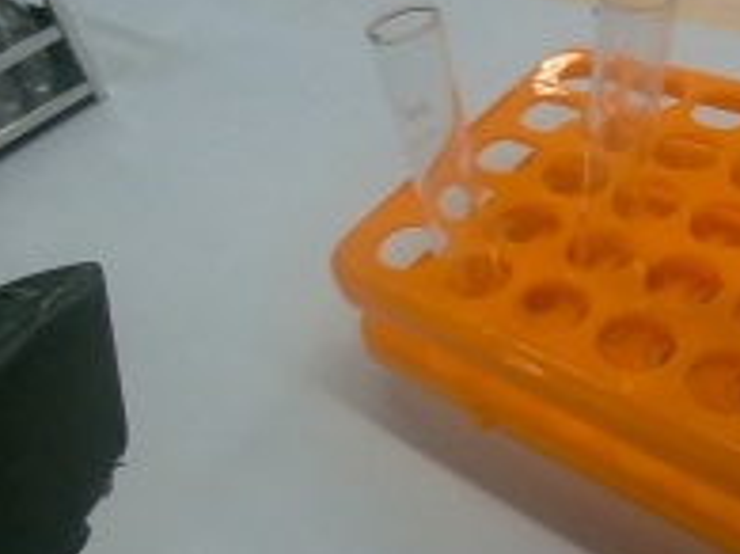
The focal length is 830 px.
Given 50 centimeters, is the point at (92, 240) nearer the camera than that?
Answer:
yes
What distance is the point at (24, 328) from the camera at?
Answer:
8.0 centimeters
The point at (461, 445) is how far from the camera?
Answer:
23.1 centimeters
Which is the more distant of the point at (703, 161) and the point at (271, 392)?
Answer:
the point at (271, 392)
distance from camera to the point at (149, 305)?
Answer:
30.3 centimeters
